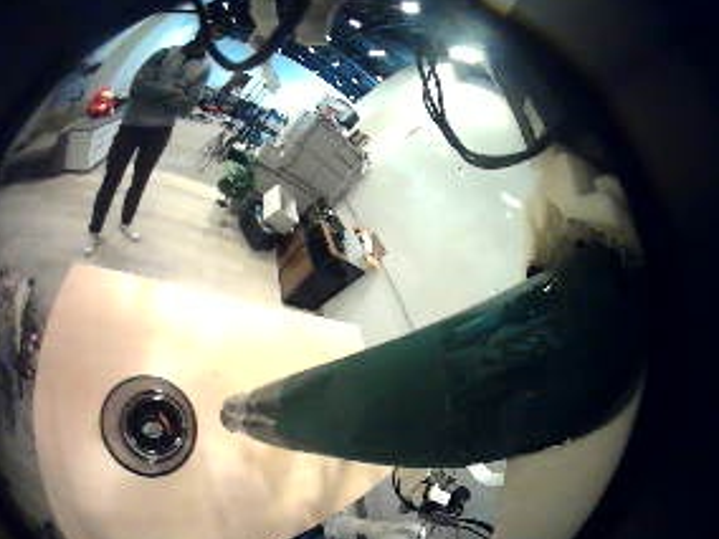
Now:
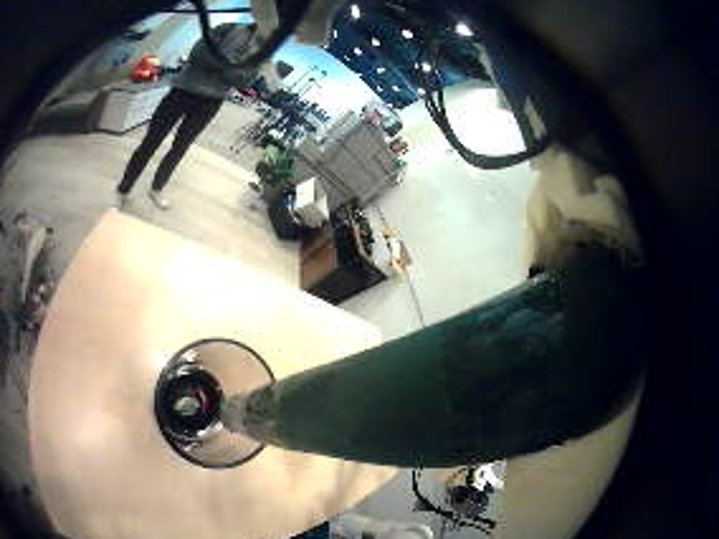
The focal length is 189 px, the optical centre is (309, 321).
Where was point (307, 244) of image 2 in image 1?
[282, 250]
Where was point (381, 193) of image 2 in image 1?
[347, 189]
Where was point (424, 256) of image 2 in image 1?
[399, 246]
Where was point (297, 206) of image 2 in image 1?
[266, 215]
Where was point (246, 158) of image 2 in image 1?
[212, 175]
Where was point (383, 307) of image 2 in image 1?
[363, 303]
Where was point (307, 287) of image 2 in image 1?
[288, 294]
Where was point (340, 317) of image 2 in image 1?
[309, 323]
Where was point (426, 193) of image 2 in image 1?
[393, 181]
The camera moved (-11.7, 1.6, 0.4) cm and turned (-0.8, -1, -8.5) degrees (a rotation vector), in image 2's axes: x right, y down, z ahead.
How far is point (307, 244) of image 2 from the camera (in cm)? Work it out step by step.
In image 1: (282, 250)
Lens distortion: small
Corrected for the turn = (282, 250) rotated by (0.8, 1, 8.5) degrees = (296, 244)
Shift in x = 296 - 307 = -11 px
Pixels from centre = 296 - 309 = -13 px
Depth = (focal length * move right - pixels from centre * move ahead) / shift = (189 * (-11.7) - (-13) * 0.4) / (-11) = (-2211.3 - (-5.2)) / (-11) = -2206.1 / (-11) = 200.6 cm
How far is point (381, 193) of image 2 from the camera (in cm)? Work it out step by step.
In image 1: (347, 189)
Lens distortion: too large to triangulate
Estimated depth ≈ 192.6 cm
